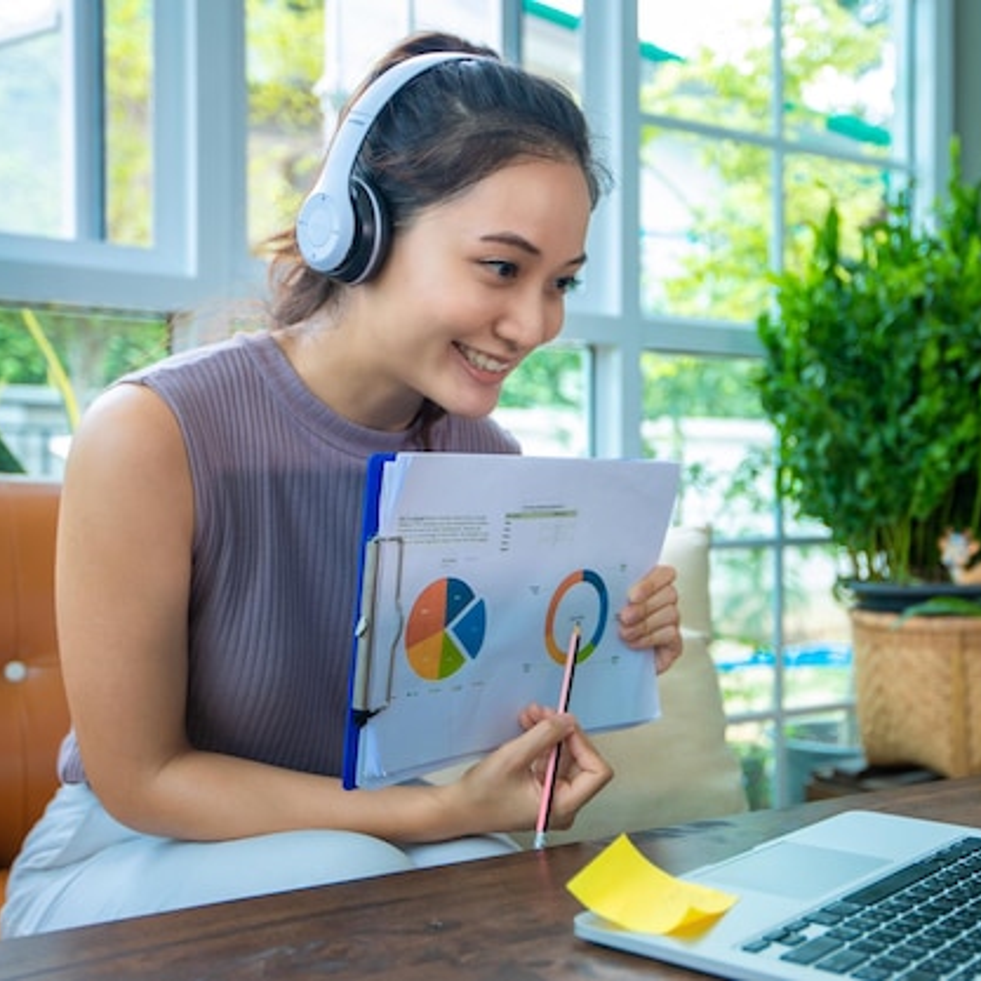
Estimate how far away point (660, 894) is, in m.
0.730
